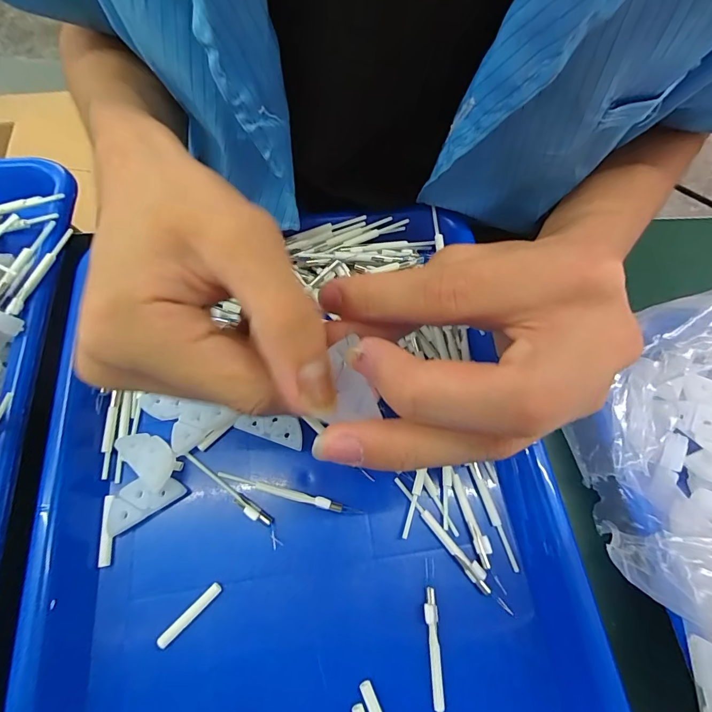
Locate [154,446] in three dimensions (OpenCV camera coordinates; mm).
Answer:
(-109, 49, 213)

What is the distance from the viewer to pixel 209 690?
0.588 feet

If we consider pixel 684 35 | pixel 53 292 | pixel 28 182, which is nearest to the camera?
pixel 684 35

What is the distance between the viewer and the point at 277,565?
0.203m

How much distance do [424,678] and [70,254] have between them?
0.989ft

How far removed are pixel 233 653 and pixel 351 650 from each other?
0.182 feet

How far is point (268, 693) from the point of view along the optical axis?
0.180 meters

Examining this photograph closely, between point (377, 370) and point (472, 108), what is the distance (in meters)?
0.141

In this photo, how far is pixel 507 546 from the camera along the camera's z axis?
207 millimetres

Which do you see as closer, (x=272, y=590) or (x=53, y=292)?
(x=272, y=590)

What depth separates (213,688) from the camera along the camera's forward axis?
0.590 ft

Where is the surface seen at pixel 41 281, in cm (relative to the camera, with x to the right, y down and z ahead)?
(-18.1, -4.3, 22.8)

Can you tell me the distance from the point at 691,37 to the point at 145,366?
0.773 feet

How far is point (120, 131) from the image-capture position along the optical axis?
15.9cm

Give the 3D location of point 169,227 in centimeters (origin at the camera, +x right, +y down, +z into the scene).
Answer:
(-5.9, -4.1, 12.5)

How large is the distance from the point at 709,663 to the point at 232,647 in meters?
0.202

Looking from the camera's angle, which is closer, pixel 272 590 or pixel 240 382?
pixel 240 382

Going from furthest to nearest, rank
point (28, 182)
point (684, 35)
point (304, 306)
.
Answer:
point (28, 182)
point (684, 35)
point (304, 306)

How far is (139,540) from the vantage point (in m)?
0.206

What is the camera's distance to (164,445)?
213mm

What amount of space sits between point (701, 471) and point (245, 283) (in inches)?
10.01

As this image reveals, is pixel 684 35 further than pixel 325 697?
No

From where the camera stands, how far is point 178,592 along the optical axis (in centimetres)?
19.8
